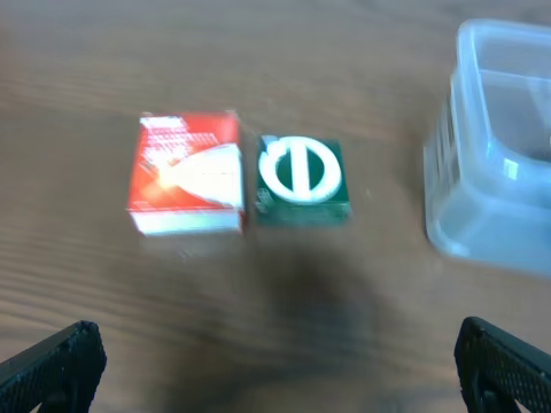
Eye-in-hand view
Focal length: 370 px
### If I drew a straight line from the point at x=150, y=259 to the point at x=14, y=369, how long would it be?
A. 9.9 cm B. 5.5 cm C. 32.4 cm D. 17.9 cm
D.

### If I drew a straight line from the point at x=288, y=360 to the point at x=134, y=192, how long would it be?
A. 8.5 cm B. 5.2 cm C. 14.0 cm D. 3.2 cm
C.

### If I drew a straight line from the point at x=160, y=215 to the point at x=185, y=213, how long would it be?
1.6 cm

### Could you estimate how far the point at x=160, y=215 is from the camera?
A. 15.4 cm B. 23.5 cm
B.

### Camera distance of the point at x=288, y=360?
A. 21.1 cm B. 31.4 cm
A.

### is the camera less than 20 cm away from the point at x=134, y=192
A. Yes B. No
B.

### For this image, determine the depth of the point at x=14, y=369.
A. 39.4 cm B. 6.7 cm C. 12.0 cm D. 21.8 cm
B.

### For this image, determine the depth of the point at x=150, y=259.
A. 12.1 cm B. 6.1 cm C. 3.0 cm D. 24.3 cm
D.

